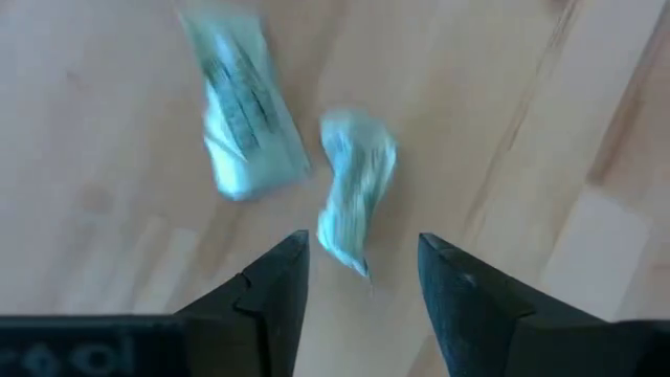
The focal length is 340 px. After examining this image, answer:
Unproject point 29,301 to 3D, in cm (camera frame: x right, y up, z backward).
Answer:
(-9.6, -3.4, -10.5)

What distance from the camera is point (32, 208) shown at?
10.4 cm

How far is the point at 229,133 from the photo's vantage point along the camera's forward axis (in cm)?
11.2

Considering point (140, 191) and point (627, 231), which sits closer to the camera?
point (140, 191)

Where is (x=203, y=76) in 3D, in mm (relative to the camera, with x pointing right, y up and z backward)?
(-44, 38, -113)

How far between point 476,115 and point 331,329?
0.099m

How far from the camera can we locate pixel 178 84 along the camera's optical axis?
0.365ft

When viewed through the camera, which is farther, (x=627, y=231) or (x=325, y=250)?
(x=627, y=231)

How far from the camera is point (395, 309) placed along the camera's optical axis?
0.422 feet

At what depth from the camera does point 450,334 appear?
8.7cm

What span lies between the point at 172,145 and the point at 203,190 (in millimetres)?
18

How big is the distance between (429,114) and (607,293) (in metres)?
0.114

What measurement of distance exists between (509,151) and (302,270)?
0.098 m

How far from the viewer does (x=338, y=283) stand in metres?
0.124

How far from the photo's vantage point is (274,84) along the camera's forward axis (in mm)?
115

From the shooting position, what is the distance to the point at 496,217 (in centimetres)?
13.6

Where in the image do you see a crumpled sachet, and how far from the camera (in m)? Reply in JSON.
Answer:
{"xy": [356, 189], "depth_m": 0.118}
